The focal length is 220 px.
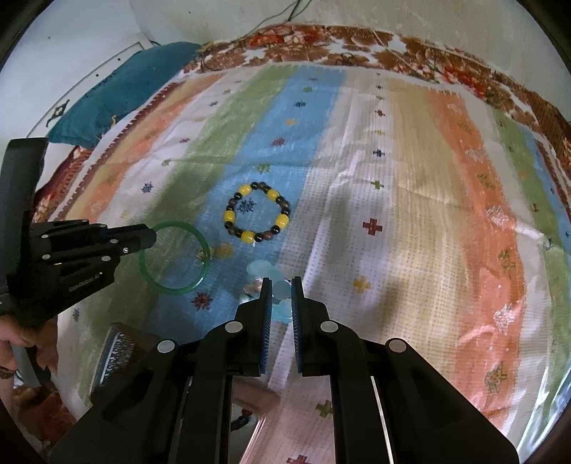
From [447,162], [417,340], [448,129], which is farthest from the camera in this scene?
[448,129]

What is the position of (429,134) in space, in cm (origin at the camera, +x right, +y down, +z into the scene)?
(23.3, -16.0, 27.1)

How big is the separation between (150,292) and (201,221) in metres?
0.105

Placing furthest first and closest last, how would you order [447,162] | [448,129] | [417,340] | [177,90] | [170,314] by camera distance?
[177,90]
[448,129]
[447,162]
[170,314]
[417,340]

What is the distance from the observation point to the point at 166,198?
0.921 feet

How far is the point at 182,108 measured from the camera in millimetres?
426

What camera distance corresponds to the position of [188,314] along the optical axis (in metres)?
0.195

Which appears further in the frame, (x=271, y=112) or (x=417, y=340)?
(x=271, y=112)

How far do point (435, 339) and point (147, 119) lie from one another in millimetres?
731

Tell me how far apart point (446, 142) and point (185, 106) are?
0.550 metres

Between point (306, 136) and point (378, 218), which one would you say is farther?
point (306, 136)

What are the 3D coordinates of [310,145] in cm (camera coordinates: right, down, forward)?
(3.5, -12.1, 28.4)

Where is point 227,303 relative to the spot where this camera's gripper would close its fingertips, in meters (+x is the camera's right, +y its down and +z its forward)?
(-0.056, 0.030, 0.068)

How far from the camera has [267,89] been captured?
394 millimetres

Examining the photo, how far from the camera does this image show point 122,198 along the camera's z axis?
0.972ft

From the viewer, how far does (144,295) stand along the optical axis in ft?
0.678

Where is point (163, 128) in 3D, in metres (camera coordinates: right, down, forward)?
(-0.269, -0.233, 0.393)

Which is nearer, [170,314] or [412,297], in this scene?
[412,297]

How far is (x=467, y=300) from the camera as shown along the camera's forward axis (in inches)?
6.10

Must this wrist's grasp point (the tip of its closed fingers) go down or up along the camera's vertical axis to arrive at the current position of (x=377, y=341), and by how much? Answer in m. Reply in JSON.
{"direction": "down", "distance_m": 0.054}

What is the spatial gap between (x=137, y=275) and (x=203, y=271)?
3.73 inches

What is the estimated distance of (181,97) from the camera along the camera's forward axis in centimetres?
47.1

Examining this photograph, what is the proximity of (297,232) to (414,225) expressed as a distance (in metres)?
0.124

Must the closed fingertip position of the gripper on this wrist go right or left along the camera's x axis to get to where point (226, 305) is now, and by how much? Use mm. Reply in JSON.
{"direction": "left", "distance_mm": 57}

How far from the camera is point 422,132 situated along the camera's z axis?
0.275 meters

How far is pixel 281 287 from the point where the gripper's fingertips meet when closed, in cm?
0.6

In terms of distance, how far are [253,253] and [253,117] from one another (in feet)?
0.841
